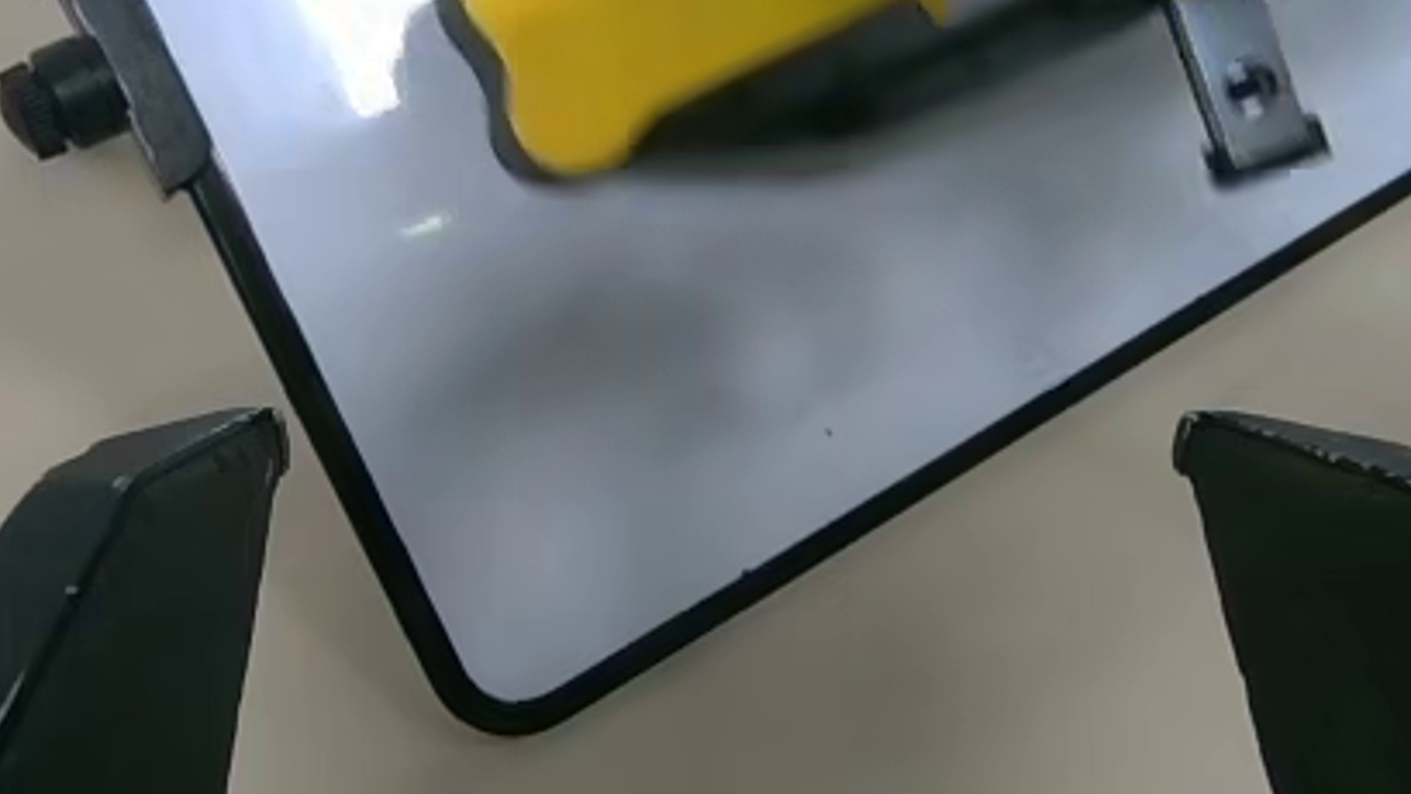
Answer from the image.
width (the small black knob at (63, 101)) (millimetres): 14
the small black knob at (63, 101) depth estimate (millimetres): 161
